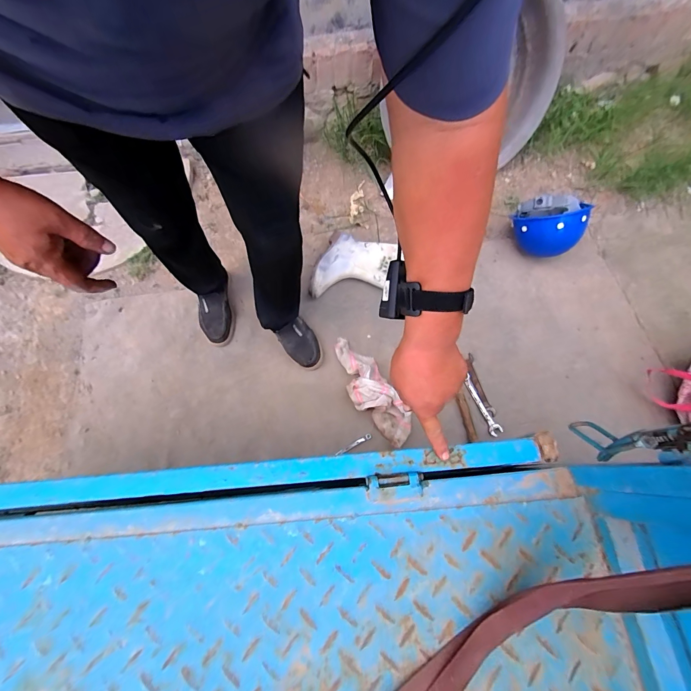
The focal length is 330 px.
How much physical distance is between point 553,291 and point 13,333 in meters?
1.71

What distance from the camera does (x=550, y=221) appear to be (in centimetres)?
98.1

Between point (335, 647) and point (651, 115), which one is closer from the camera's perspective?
point (335, 647)

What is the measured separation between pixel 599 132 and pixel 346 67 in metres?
0.98

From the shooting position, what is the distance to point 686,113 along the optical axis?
130.4 centimetres

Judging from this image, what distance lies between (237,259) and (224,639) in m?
1.03

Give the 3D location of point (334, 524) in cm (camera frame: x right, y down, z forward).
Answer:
(-1.3, 21.5, 39.9)

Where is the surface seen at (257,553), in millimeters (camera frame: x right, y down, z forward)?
(-103, 244, 389)

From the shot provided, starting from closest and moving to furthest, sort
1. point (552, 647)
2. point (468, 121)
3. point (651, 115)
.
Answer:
point (468, 121), point (552, 647), point (651, 115)

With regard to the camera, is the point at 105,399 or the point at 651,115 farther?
the point at 651,115

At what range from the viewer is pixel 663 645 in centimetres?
32.3

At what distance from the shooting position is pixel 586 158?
124.8cm

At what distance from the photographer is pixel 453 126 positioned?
0.843 feet

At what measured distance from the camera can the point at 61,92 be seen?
0.36 metres

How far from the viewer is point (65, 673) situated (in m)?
0.35

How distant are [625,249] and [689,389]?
509mm

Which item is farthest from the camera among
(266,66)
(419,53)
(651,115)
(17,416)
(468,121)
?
(651,115)

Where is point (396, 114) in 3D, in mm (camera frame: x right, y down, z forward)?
(42, -193, 278)

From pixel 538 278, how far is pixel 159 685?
1258 mm

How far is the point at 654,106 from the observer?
51.73 inches

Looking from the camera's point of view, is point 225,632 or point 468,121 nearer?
point 468,121

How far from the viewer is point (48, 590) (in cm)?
38.0

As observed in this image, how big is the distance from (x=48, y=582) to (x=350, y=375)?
73.6 cm
